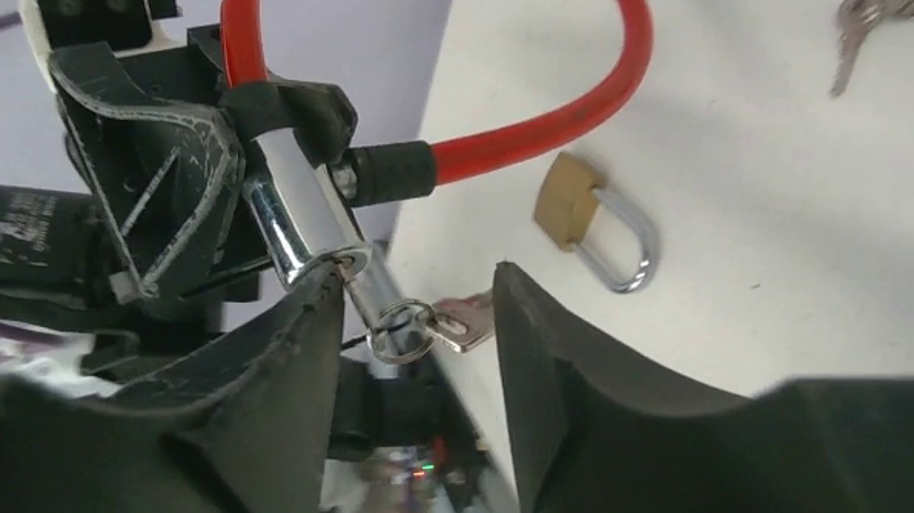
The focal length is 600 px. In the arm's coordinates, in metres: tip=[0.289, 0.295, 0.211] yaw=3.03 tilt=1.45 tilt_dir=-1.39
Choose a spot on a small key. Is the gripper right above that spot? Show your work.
Small key: pixel (868, 2)
Where the gripper would land: (906, 326)
Error right in the picture ≈ 0.024 m (as if seen from straight overhead; perspective puts the point's pixel left of the landing spot)
Error up in the picture ≈ 0.128 m
Picture right, in the arm's axes = (cos(yaw), sin(yaw)) = (cos(3.03), sin(3.03)) = (-0.994, 0.111)
Picture up, in the arm's axes = (-sin(yaw), cos(yaw)) = (-0.111, -0.994)
Move = error right · picture right + error up · picture up = 0.024 · (-0.994, 0.111) + 0.128 · (-0.111, -0.994) = (-0.038, -0.125) m
New position = tip + move = (0.289, 0.295) + (-0.038, -0.125) = (0.251, 0.170) m
Distance to move = √((-0.038)² + (-0.125)²) = 0.131 m
Lined up (within 0.02 m)? 0.131 ≥ 0.02, so no
